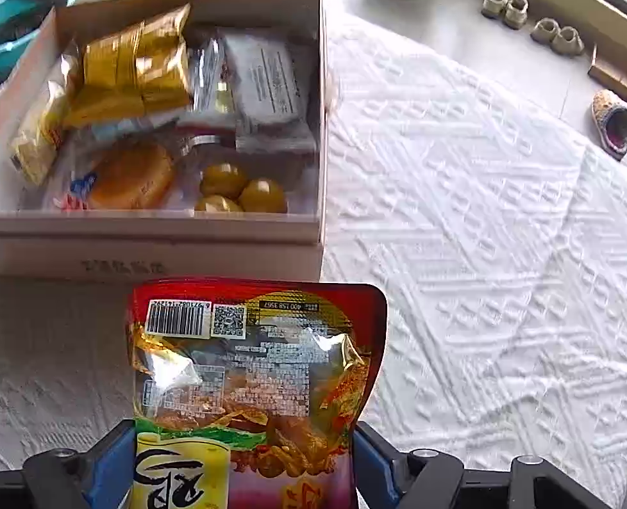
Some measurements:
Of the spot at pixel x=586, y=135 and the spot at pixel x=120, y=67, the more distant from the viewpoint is the spot at pixel x=586, y=135.
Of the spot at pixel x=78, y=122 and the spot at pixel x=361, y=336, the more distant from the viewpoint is the spot at pixel x=78, y=122.
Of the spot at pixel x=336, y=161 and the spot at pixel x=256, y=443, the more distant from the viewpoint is the spot at pixel x=336, y=161.
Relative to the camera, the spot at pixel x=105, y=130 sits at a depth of 10.6 inches.
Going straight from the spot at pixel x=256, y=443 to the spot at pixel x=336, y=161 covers 8.8 inches.
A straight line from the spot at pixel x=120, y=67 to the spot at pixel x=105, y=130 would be 1.6 inches long.
